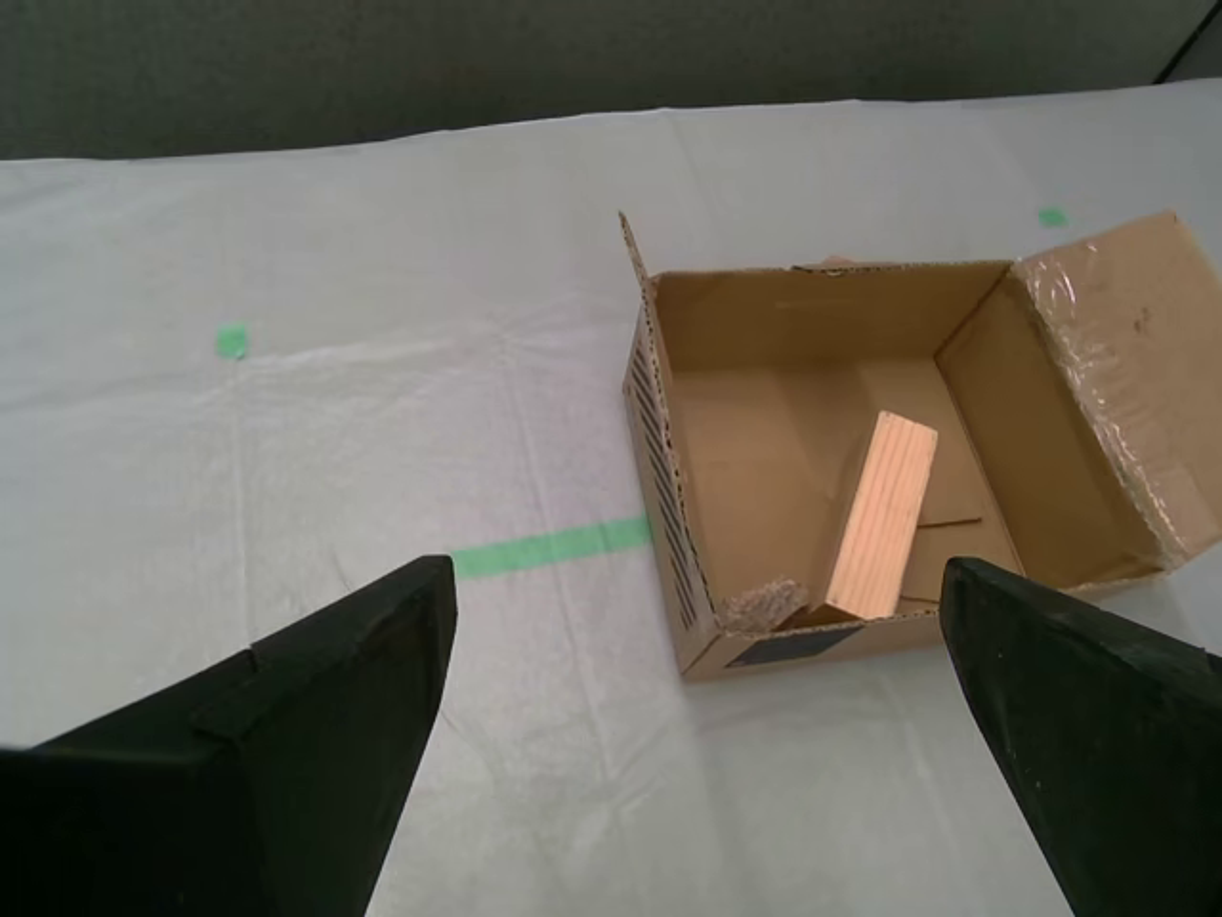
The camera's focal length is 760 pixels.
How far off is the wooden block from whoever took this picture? Approx. 394 mm
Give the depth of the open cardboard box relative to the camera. Approx. 416 mm
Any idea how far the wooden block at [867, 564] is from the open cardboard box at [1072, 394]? Approx. 153 mm
